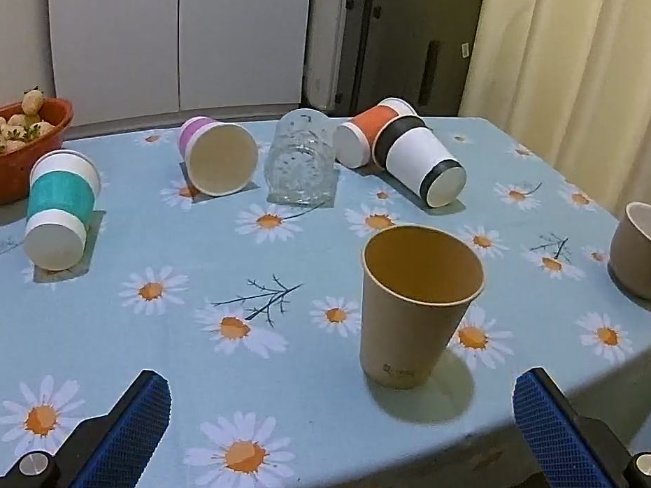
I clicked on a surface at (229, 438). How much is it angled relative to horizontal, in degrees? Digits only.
0
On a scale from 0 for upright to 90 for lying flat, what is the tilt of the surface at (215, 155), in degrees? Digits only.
7
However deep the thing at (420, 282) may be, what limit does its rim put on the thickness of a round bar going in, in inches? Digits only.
2.5
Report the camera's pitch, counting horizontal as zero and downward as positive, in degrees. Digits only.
37
